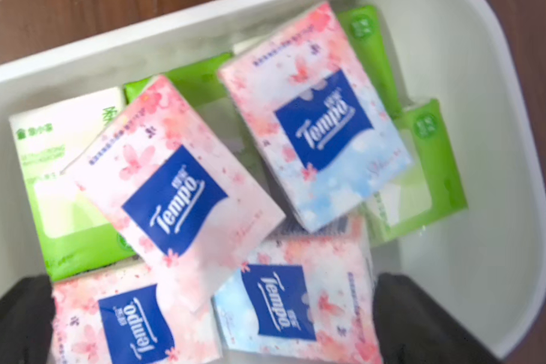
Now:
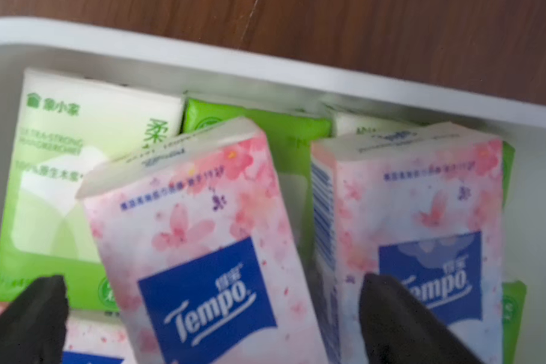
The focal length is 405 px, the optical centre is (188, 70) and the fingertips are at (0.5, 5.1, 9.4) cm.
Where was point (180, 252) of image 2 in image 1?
[140, 175]
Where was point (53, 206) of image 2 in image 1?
[63, 197]
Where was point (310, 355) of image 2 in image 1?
[261, 206]
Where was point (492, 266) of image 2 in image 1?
[364, 88]
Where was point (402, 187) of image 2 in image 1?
[270, 65]
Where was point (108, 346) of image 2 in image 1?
[142, 279]
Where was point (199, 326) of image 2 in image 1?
[175, 218]
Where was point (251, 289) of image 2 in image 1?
[199, 178]
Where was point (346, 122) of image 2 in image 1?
[241, 46]
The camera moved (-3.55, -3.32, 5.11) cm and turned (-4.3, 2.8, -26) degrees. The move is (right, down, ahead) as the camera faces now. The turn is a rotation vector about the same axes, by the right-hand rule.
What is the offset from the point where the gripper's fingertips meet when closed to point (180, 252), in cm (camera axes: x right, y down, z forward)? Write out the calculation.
Match in image 1: (140, 175)
Lens distortion: small
With the camera's turn undone = (140, 175) rotated by (4.3, -2.8, 26) degrees = (87, 109)
Shift in y = 109 - 252 = -143 px
Pixels from centre = 109 - 70 = 39 px
Depth = (focal length × move down - pixels from centre × move ahead) / shift = (405 × (-3.32) - 39 × 5.11) / (-143) = (-1344.6 - 199.29) / (-143) = -1543.89 / (-143) = 10.8 cm
Right of the camera ≈ -0.2 cm
Down from the camera ≈ 4.5 cm
From the fingertips = (right, down, depth) - fingertips = (-0.2, 4.5, 10.8) - (0.5, 5.1, 9.4) = (-0.7, -0.6, 1.4) cm
Between the fingers? maybe
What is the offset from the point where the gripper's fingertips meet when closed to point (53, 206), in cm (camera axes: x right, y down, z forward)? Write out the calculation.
Match in image 1: (63, 197)
Lens distortion: small
With the camera's turn undone = (63, 197) rotated by (4.3, -2.8, 26) degrees = (7, 96)
Shift in y = 96 - 206 = -110 px
Pixels from centre = 96 - 70 = 26 px
Depth = (focal length × move down - pixels from centre × move ahead) / shift = (405 × (-3.32) - 26 × 5.11) / (-110) = (-1344.6 - 132.86) / (-110) = -1477.46 / (-110) = 13.4 cm
Right of the camera ≈ -4.5 cm
Down from the camera ≈ 4.2 cm
From the fingertips = (right, down, depth) - fingertips = (-4.5, 4.2, 13.4) - (0.5, 5.1, 9.4) = (-5.0, -0.9, 4.0) cm
Between the fingers? no
